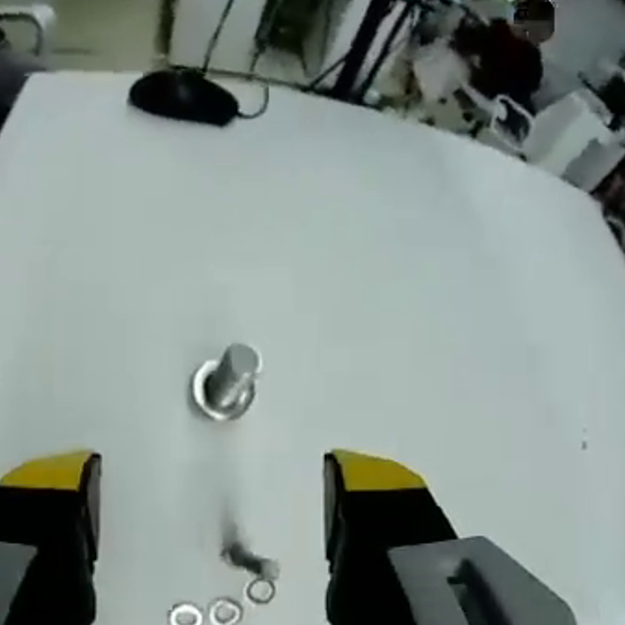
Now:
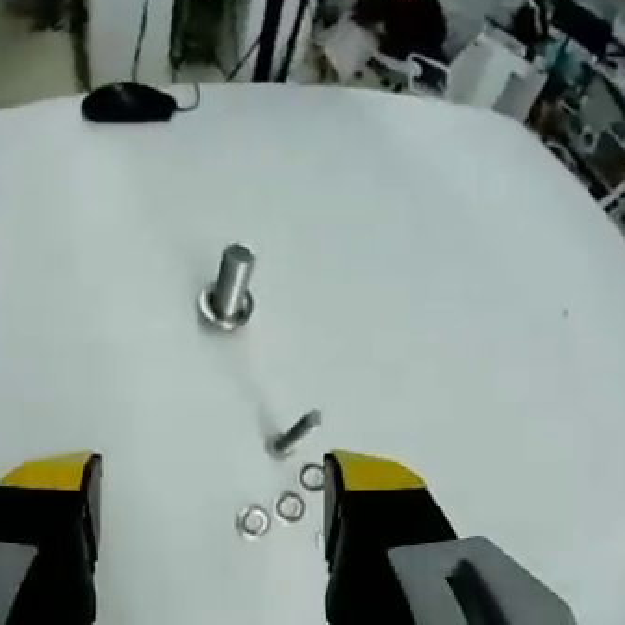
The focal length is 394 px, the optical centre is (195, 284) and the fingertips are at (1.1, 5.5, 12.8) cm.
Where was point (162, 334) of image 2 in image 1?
[149, 403]
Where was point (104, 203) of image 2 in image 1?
[126, 218]
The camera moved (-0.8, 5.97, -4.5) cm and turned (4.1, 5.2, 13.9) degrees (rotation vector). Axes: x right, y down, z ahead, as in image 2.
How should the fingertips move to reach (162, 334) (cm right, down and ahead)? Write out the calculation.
Same point in image 1: (149, 403)
Lens distortion: small
Corrected for the turn = (149, 403) rotated by (-4.1, -5.2, -13.9) degrees = (146, 448)
Disparity in y = 448 - 334 = 114 px
Pixels from centre = 448 - 284 = 164 px
Depth = (focal length × move down - pixels from centre × move ahead) / disparity = (394 × 5.97 - 164 × (-4.5)) / 114 = (2352.18 - (-738)) / 114 = 3090.18 / 114 = 27.1 cm
Right of the camera = (x - centre x) × depth / focal length = (162 - 195) × 27.1 / 394 = -2.3 cm
Down from the camera = (y - centre y) × depth / focal length = (334 - 284) × 27.1 / 394 = 3.4 cm
Offset = (right, down, depth) - fingertips = (-2.3, 3.4, 27.1) - (1.1, 5.5, 12.8) = (-3.4, -2.1, 14.3) cm
Would closing now pinch that exact spot? no
